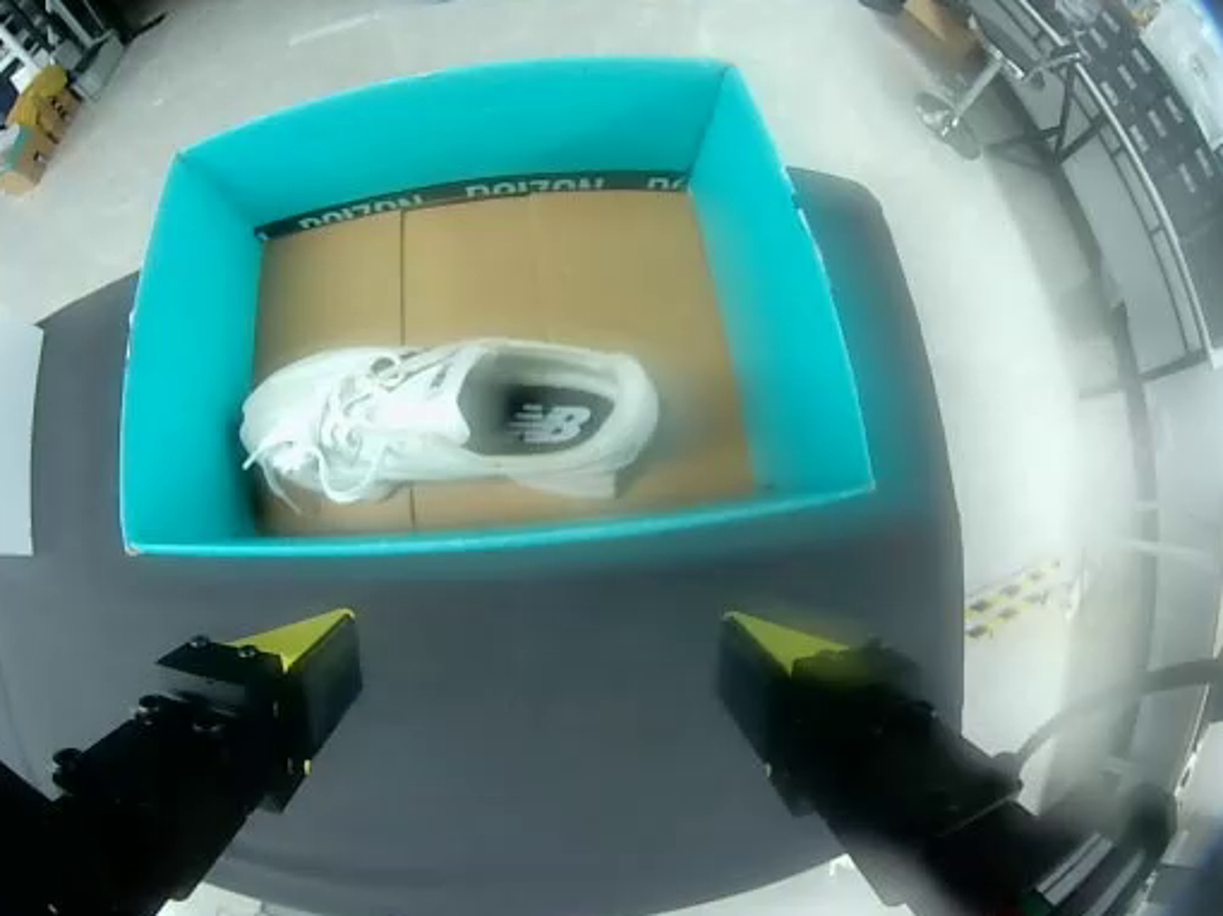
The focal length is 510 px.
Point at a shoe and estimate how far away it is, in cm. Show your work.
Pixel: (351, 425)
Endpoints: (446, 347), (449, 479)
Apparent size = √((449 - 446)² + (479 - 347)²) = 132 px
True size ≈ 7.1 cm
Distance = focal length × true size / apparent size = 510 × 7.1 / 132 = 27.4 cm
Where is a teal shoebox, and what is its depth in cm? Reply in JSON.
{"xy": [495, 130], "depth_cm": 31.7}
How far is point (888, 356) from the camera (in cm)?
37.9
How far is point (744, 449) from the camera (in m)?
0.364
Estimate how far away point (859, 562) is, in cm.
35.3
